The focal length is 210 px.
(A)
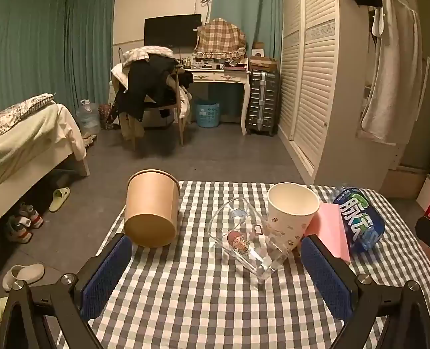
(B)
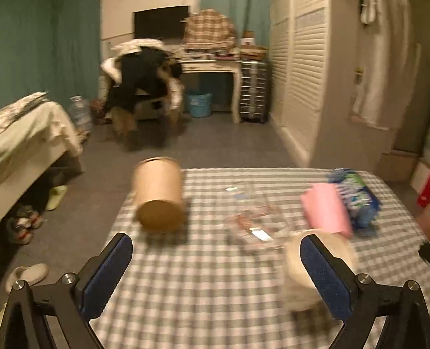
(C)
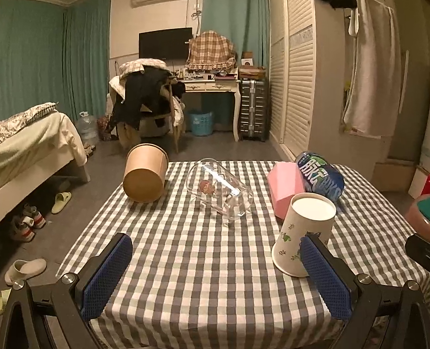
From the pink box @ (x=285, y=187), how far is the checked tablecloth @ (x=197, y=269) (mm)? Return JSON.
{"value_mm": 170}
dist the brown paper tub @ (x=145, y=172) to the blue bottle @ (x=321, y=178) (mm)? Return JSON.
{"value_mm": 286}
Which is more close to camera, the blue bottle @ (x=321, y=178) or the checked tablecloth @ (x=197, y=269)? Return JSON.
{"value": "checked tablecloth"}
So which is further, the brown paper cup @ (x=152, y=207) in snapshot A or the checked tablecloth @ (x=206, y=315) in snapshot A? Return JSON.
{"value": "brown paper cup"}
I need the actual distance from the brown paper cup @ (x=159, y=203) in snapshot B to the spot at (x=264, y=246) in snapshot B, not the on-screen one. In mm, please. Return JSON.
{"value_mm": 142}
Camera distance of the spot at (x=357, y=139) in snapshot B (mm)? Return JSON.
{"value_mm": 1050}
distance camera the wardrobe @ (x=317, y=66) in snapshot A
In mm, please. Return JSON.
{"value_mm": 1180}
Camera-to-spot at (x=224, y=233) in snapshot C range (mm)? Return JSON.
{"value_mm": 276}
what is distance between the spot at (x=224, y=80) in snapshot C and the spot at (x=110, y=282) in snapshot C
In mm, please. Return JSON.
{"value_mm": 2209}
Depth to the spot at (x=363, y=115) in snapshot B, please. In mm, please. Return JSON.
{"value_mm": 946}
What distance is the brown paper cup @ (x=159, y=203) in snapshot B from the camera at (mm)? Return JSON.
{"value_mm": 251}
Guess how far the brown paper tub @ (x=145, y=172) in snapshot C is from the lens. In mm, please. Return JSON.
{"value_mm": 318}
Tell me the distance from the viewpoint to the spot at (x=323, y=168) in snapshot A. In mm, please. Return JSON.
{"value_mm": 1098}
